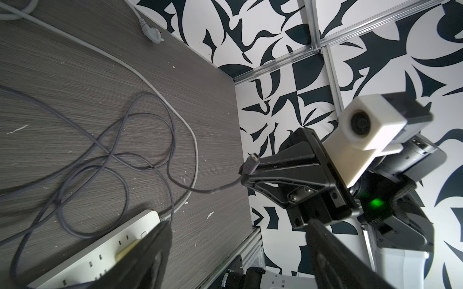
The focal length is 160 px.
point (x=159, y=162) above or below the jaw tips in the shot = Above
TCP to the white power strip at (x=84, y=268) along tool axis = 3 inches
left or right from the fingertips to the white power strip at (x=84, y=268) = Left
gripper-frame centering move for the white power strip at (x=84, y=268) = Left: 9 inches, down: 7 inches
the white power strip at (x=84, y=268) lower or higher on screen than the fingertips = Lower
